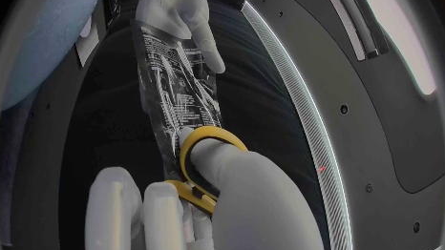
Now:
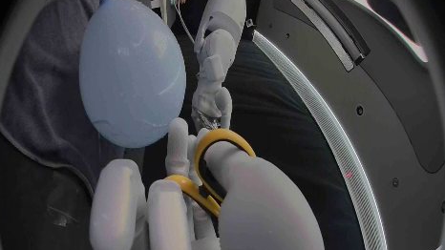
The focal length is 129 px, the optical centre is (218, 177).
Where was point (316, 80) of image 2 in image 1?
[302, 66]
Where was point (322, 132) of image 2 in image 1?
[299, 119]
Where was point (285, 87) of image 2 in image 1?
[267, 64]
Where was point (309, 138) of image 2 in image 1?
[287, 123]
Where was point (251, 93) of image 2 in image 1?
[230, 60]
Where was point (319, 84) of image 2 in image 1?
[305, 71]
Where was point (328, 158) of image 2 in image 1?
[303, 148]
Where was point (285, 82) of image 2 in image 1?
[268, 59]
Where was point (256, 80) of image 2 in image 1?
[237, 48]
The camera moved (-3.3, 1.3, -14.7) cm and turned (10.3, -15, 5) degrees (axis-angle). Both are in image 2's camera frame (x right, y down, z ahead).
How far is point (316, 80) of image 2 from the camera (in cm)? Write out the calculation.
Same point in image 1: (302, 66)
Lens distortion: too large to triangulate
Estimated depth: about 114.9 cm
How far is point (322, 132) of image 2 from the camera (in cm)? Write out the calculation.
Same point in image 1: (299, 119)
Lens distortion: too large to triangulate
Estimated depth: about 123.9 cm
